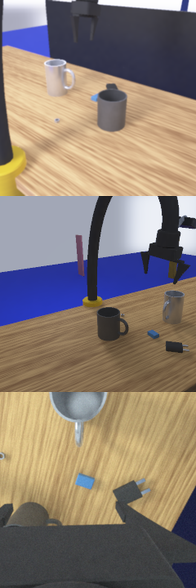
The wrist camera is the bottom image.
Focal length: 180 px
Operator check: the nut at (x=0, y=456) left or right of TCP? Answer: left
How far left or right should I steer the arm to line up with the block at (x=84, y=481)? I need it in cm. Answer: 3.8 centimetres right
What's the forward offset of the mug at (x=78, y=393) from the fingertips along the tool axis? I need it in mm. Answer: approx. 182 millimetres
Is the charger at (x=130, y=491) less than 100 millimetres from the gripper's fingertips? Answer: no
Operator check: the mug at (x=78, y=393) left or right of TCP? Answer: right
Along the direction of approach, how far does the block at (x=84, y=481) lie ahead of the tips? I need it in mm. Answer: approx. 165 millimetres
